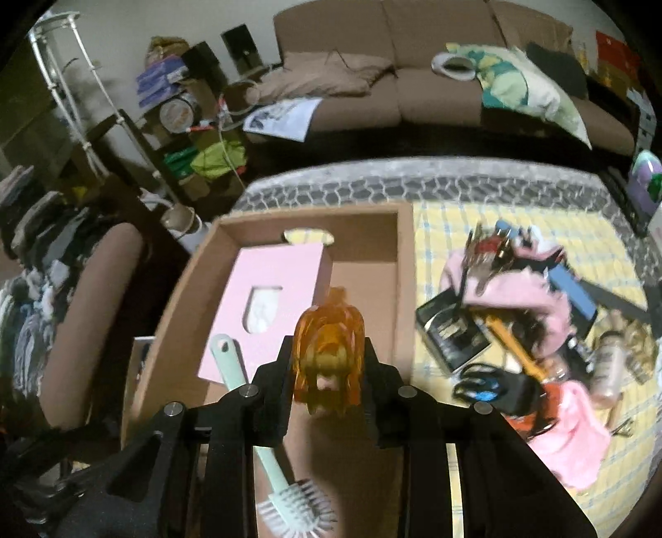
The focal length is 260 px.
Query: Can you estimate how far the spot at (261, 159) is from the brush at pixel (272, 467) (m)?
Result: Approximately 1.097 meters.
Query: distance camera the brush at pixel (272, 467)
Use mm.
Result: Approximately 174 millimeters.
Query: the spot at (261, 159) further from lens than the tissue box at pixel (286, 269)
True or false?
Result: True.
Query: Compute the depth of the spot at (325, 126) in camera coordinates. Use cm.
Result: Approximately 79.4 centimeters.
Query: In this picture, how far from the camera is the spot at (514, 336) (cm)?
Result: Approximately 20.1 centimeters.
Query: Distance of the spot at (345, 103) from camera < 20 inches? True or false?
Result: False.
